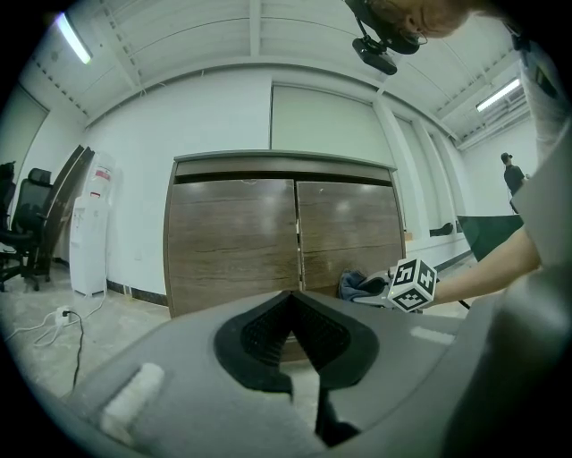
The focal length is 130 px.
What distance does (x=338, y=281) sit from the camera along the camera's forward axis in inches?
13.35

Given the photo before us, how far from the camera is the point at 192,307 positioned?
283mm

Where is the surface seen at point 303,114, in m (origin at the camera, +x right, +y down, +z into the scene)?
(0.189, -1.194, 1.193)

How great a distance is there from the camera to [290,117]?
3.836 ft

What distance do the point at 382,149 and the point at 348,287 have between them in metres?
1.718

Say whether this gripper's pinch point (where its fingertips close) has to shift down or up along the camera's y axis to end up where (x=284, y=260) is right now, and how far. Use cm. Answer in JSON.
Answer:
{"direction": "down", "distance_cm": 3.4}

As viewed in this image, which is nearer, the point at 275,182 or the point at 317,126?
the point at 275,182

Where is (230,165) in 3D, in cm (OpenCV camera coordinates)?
(-15.6, -16.9, 34.3)

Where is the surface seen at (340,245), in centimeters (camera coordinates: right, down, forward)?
(15.0, 5.4, 35.3)

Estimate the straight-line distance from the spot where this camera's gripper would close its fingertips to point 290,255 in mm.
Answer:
228

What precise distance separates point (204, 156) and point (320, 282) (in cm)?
48.2

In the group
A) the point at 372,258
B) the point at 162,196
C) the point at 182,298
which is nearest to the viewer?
the point at 182,298

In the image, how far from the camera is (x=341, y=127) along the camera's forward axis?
1226mm

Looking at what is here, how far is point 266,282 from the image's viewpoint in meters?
0.320

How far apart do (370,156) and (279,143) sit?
38.47 inches

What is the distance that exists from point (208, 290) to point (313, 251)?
290 millimetres

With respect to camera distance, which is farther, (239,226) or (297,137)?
(297,137)

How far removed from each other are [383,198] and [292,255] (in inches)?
14.25

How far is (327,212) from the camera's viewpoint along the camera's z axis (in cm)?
36.2

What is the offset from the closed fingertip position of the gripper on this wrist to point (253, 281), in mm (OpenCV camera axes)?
(-89, 85, 206)

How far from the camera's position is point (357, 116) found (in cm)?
129.2

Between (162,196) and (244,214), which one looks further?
(162,196)

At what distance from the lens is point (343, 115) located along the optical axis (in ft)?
4.141

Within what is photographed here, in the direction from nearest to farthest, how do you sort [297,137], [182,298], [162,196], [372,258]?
1. [182,298]
2. [372,258]
3. [162,196]
4. [297,137]

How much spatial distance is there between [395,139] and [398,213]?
1609mm

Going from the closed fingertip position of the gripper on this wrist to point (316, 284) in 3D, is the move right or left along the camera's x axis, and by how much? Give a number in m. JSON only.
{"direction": "right", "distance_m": 0.074}

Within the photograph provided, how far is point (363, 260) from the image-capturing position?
35.5cm
